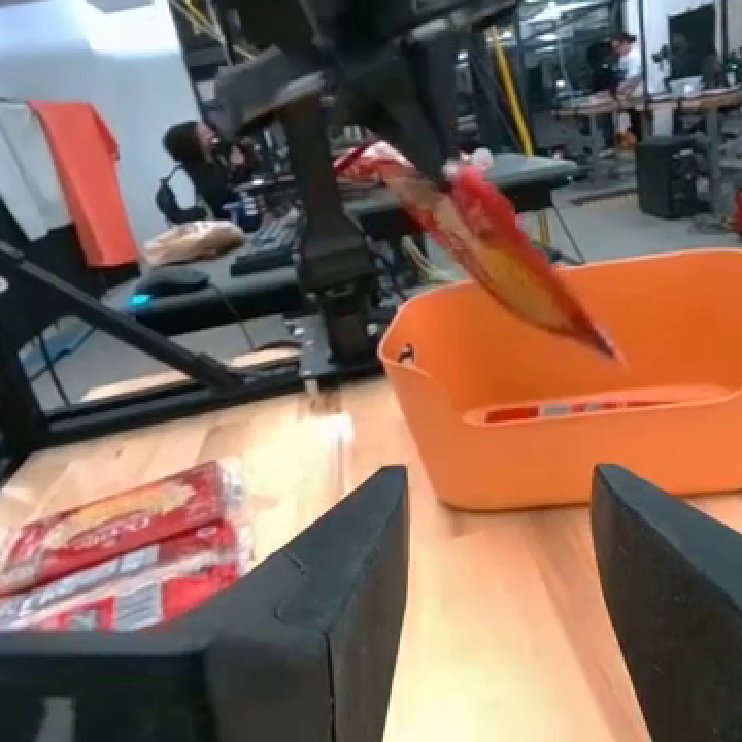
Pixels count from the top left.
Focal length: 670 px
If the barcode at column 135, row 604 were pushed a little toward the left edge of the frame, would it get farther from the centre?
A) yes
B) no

A)

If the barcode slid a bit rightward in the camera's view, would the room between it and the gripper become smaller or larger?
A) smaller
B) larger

A)

